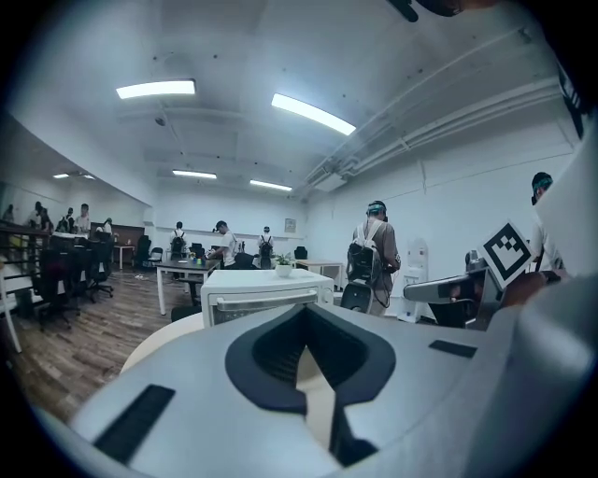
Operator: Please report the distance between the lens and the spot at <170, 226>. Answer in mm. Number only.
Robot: 3390
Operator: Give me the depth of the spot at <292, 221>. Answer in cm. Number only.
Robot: 532.5
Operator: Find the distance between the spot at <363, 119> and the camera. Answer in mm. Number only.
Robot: 2125
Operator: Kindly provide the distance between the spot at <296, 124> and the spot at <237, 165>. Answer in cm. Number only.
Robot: 218.5
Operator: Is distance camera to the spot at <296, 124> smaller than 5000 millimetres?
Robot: Yep.
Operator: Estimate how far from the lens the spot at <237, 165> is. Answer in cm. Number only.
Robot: 360.4
